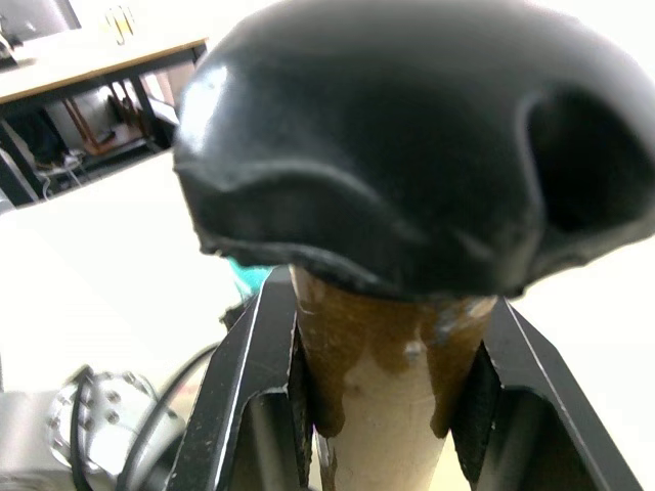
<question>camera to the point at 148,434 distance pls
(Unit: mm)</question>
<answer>It's 201 millimeters away.</answer>
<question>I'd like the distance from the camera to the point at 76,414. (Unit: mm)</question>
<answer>227 millimeters.</answer>
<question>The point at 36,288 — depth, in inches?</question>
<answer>Looks like 17.6 inches.</answer>
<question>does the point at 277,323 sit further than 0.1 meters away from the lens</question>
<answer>no</answer>
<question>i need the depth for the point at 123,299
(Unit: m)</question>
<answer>Somewhere near 0.406 meters.</answer>
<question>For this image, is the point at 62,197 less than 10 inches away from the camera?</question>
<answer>no</answer>
